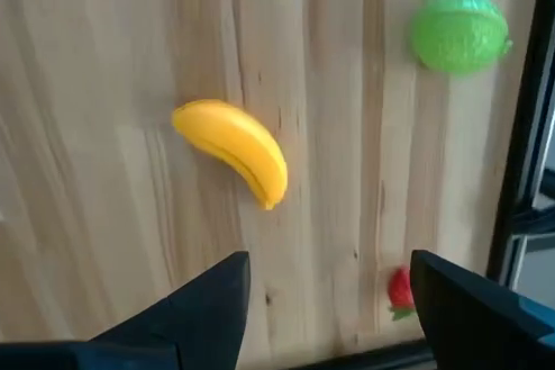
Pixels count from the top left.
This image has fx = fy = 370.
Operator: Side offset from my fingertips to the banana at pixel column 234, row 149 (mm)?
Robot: Probably 53 mm left.
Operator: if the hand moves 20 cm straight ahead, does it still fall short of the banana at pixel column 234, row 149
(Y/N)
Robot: N
